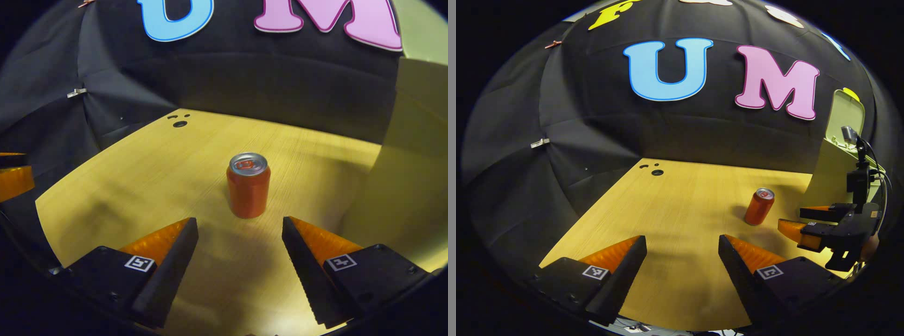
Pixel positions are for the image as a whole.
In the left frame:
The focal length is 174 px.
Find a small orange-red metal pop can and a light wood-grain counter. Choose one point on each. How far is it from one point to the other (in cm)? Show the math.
Small orange-red metal pop can: pixel (248, 185), depth: about 22.9 cm
Light wood-grain counter: pixel (152, 174), depth: about 38.6 cm
Difference across the image: about 22.5 cm
Depth difference = 38.6 - 22.9 = 15.7 cm
Straight-line distance = sqrt(difference across the image^2 + depth difference^2) = sqrt(22.5^2 + 15.7^2) = 27.4 cm
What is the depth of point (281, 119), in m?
0.56
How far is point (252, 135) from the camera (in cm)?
53.6
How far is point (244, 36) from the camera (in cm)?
35.5
